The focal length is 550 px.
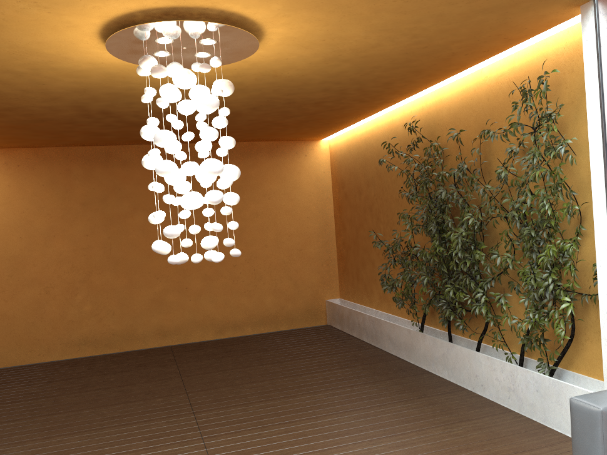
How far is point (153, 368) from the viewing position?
6901mm

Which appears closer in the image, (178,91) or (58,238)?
(178,91)

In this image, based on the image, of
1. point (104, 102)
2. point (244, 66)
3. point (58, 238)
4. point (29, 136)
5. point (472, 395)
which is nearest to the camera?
point (244, 66)

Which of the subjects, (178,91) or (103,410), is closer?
(178,91)

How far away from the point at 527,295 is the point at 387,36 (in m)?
2.29

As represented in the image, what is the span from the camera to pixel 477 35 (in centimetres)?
414

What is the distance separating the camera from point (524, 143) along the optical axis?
4627 millimetres

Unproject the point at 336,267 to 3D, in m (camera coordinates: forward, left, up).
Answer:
(9.09, -0.54, -0.66)

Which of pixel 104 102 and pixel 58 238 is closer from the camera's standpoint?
pixel 104 102

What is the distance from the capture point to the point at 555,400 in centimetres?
414

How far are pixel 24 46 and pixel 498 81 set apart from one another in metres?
3.77

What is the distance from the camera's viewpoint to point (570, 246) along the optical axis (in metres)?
3.83

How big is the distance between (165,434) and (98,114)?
11.0ft

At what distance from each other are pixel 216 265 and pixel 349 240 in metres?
2.08

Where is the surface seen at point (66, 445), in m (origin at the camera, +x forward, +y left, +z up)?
(4.56, 1.95, -1.79)

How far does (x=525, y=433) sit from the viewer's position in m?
4.14

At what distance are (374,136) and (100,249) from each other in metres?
4.21

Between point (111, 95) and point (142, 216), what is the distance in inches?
129

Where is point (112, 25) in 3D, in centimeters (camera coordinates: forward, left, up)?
(343, 118, 124)

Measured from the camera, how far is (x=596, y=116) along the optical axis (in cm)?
360

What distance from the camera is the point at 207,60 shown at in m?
4.04

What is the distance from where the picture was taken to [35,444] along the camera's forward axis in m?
4.66

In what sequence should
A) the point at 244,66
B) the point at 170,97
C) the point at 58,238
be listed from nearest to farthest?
1. the point at 170,97
2. the point at 244,66
3. the point at 58,238
